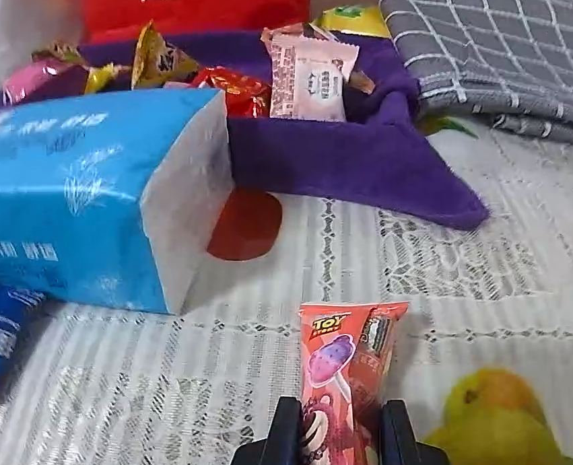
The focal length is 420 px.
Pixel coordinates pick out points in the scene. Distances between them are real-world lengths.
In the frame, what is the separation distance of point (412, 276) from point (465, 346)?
39mm

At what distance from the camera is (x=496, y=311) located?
0.148 meters

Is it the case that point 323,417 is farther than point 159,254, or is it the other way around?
point 159,254

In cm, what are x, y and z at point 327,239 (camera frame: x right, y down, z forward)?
(1.8, 0.3, 18.3)

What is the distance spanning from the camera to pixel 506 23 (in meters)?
0.348

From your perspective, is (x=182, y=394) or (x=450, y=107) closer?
(x=182, y=394)

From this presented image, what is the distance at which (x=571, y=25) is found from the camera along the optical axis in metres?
0.345

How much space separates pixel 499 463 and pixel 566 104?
0.287m

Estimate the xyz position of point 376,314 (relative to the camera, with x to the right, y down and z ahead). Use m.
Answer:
(0.028, 0.026, 0.126)

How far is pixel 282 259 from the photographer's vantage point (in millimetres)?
174

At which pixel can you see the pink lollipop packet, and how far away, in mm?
(333, 455), 84 mm

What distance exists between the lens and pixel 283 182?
0.678ft

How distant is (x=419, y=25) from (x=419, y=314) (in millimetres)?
279

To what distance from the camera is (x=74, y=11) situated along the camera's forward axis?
37.8 cm

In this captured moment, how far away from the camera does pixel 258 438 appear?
11.5 cm

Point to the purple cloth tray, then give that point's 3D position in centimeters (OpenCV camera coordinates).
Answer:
(353, 165), at (3.1, -3.2, 19.4)

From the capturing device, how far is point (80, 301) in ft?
0.504

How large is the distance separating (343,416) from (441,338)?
66mm

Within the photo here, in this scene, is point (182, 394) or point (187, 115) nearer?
point (182, 394)
